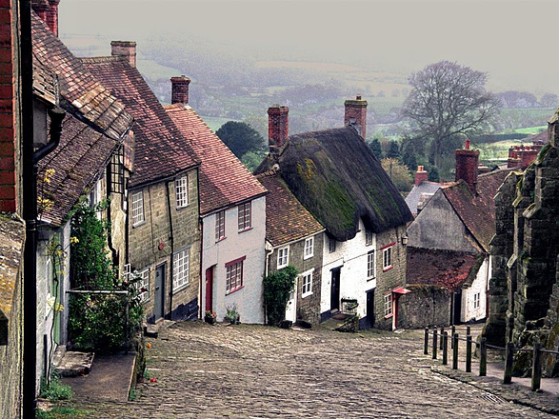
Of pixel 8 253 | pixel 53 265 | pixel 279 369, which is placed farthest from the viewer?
pixel 279 369

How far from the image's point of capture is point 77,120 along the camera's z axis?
744 inches

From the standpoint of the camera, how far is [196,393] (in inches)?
577

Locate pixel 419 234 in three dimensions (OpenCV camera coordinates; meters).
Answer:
(6.67, 1.20, 44.19)

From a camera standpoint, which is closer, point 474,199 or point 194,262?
point 194,262

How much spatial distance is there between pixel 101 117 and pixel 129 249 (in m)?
6.27

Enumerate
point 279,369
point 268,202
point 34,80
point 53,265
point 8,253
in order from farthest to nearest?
point 268,202, point 279,369, point 53,265, point 34,80, point 8,253

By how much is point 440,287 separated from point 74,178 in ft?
95.6

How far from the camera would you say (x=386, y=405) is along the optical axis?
14.8m

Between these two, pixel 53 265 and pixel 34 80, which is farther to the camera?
pixel 53 265

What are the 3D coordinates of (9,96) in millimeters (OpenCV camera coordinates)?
(-2008, -841, 6909)

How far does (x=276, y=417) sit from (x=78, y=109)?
28.9 ft

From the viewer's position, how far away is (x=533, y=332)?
2064 centimetres

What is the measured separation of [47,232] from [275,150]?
83.8 ft

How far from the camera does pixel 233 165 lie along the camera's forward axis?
34.5 metres

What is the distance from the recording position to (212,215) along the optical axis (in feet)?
101

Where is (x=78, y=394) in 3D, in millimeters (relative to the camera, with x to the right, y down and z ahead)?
(-2990, 2756, 13795)

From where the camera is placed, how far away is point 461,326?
4047 centimetres

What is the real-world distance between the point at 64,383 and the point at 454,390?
23.0 feet

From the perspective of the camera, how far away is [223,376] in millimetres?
16999

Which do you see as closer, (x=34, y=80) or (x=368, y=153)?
(x=34, y=80)

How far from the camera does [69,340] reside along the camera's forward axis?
55.1 ft

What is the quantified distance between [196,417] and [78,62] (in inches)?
460
